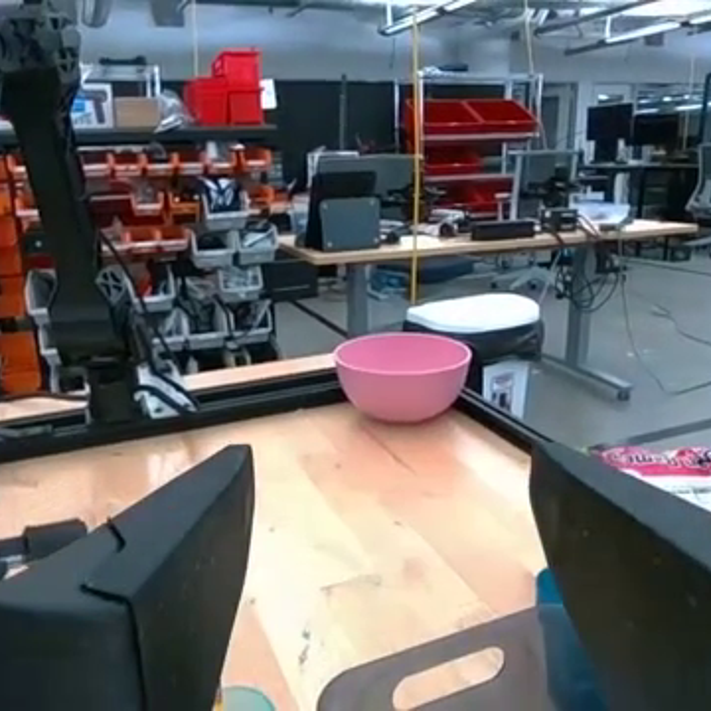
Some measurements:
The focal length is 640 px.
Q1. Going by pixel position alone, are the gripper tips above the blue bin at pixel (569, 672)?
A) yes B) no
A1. A

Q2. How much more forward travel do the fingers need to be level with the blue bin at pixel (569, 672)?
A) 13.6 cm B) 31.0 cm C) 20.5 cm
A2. A

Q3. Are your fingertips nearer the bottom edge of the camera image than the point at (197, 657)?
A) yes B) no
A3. B

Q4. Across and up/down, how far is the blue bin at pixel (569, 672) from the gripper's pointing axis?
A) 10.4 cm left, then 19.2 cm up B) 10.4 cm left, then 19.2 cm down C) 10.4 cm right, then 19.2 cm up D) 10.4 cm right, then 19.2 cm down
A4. D

